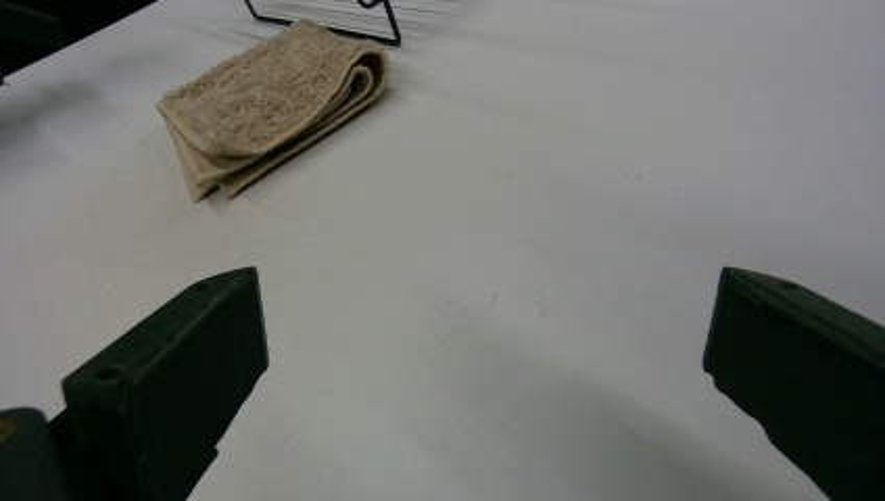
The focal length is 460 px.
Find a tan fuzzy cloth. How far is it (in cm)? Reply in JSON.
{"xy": [274, 99], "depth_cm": 27.0}
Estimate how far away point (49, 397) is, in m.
0.18
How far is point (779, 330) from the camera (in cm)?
7.1
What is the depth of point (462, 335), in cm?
15.8
